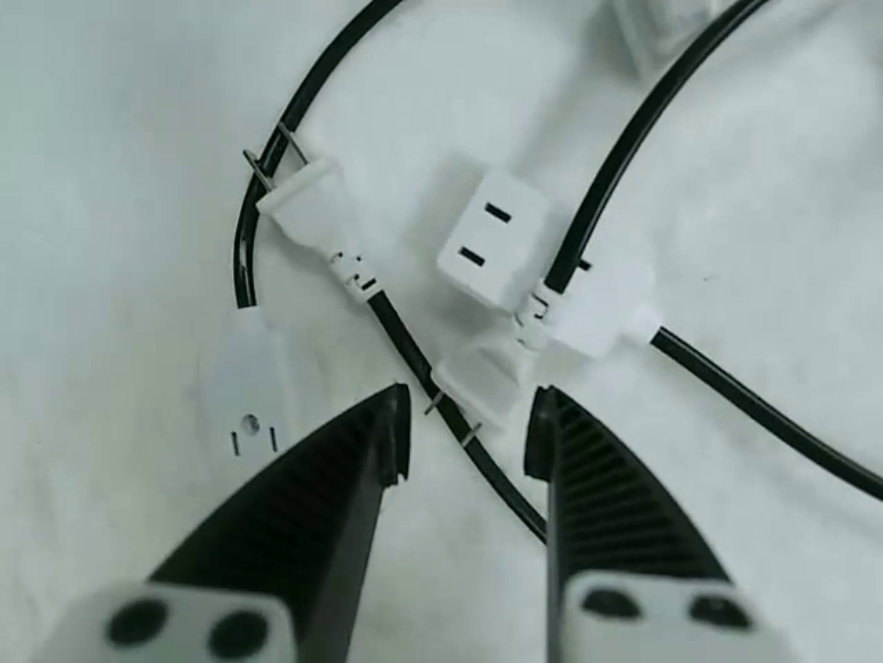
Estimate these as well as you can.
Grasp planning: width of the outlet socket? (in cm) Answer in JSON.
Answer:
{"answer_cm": 2.3}
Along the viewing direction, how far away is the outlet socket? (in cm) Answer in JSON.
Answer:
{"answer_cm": 15.2}
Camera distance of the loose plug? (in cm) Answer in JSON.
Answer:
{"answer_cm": 16.3}
